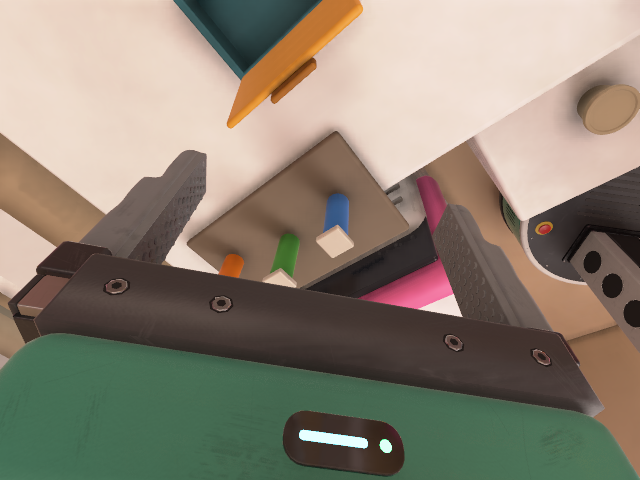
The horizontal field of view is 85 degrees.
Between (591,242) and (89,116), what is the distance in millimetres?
1228

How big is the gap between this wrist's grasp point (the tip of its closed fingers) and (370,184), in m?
0.277

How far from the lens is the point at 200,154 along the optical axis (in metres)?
0.150

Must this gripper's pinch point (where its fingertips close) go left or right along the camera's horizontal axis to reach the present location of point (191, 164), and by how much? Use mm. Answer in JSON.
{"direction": "left", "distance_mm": 55}

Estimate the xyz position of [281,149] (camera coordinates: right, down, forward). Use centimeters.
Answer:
(-4.7, -11.0, 42.6)

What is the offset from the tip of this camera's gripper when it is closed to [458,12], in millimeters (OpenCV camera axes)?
(128, -195, 166)

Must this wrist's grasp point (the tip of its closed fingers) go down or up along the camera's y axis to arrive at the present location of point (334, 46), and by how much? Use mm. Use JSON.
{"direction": "up", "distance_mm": 176}

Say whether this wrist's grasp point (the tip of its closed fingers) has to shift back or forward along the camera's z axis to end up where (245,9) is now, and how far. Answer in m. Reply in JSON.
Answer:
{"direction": "forward", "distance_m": 0.173}

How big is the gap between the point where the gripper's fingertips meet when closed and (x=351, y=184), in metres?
0.275

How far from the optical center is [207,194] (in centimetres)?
47.2

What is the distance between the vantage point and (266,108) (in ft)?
1.304

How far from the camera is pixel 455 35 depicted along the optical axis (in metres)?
0.341

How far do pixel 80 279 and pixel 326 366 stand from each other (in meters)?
0.051

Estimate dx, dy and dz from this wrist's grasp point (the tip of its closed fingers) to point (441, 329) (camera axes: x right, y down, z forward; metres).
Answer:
(0.024, 0.040, -0.085)

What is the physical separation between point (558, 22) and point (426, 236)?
40.7 cm

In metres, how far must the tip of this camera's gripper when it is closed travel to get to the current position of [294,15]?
0.263

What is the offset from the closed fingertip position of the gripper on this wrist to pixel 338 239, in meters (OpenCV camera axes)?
(0.016, 0.019, 0.201)

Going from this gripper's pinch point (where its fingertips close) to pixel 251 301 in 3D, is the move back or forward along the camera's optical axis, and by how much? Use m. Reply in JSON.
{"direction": "back", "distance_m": 0.090}

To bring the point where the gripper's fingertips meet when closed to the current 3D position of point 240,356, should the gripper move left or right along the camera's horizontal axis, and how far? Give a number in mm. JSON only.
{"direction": "left", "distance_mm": 18}

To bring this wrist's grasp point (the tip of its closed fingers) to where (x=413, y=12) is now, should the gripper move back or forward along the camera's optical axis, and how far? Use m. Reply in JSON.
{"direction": "forward", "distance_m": 0.169}
